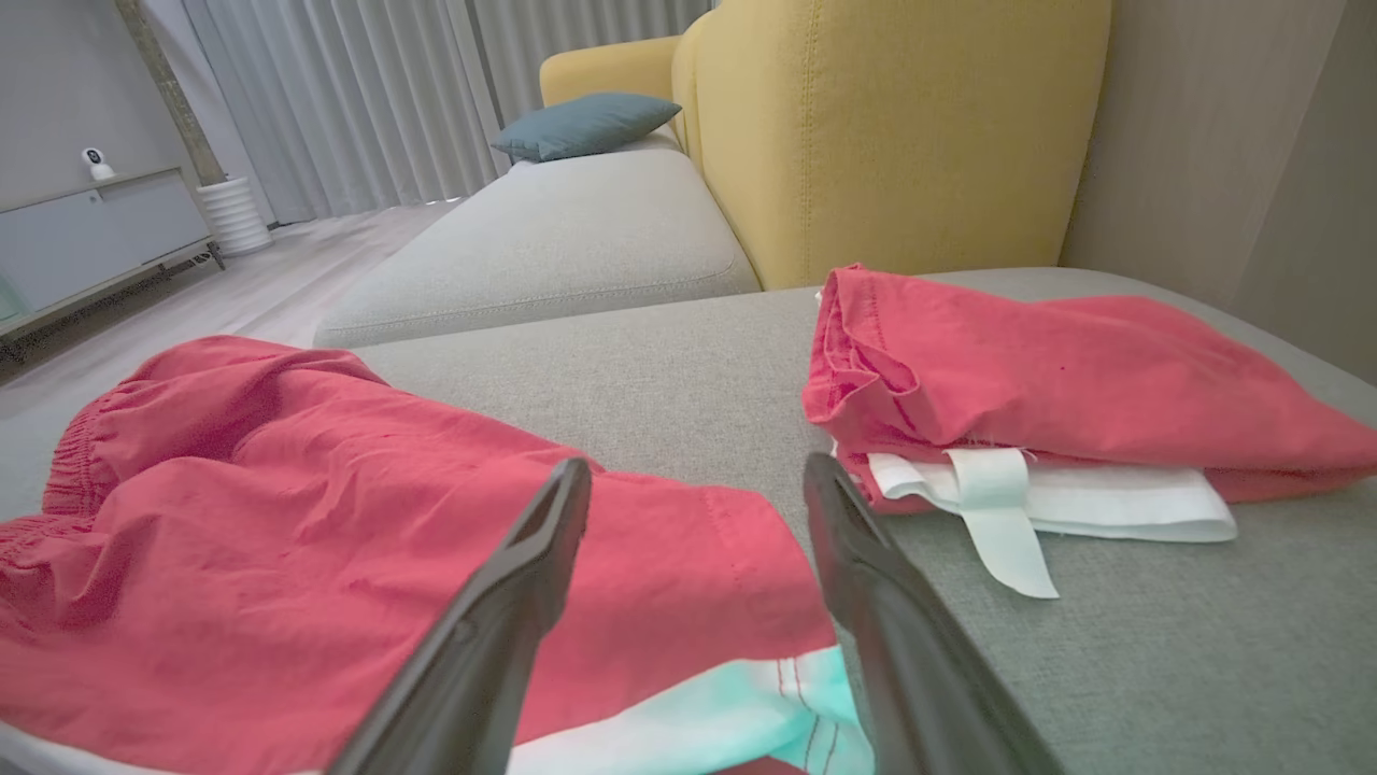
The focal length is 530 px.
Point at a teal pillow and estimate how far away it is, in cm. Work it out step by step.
Location: (581, 127)
Edges: (504, 151), (668, 101)
Span in pixels = sqrt((668 - 504)**2 + (151 - 101)**2) = 171 px
Real span ~ 53.2 cm
Depth = focal length * real span / span in pixels = 530 * 53.2 / 171 = 164.9 cm
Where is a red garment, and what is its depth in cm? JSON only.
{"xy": [284, 502], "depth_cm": 20.6}
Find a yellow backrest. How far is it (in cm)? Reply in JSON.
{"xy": [882, 127], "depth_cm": 47.7}
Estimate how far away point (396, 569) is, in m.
0.182
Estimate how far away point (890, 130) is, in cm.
47.7
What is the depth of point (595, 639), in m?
0.147
